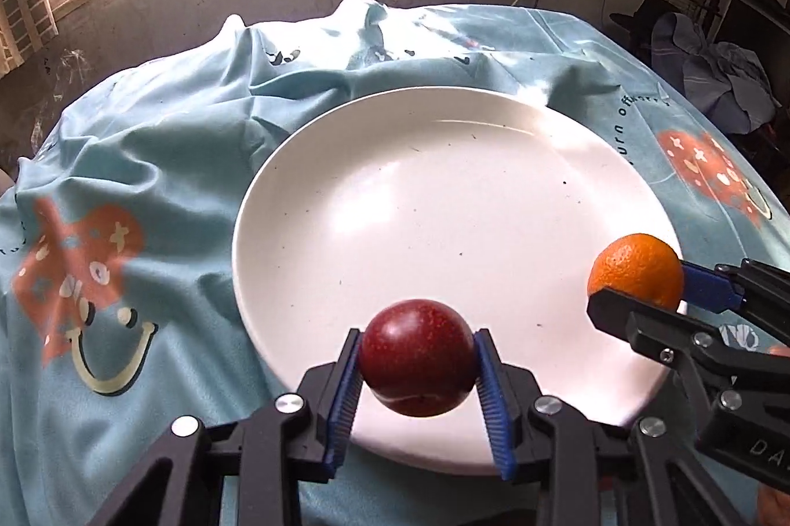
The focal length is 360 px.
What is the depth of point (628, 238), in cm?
12.7
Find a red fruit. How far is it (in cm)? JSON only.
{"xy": [418, 361], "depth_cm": 10.1}
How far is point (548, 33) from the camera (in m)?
0.418
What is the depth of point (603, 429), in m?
0.071
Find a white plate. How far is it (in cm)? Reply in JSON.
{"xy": [476, 201], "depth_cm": 22.4}
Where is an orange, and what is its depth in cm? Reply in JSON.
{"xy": [641, 267], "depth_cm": 11.6}
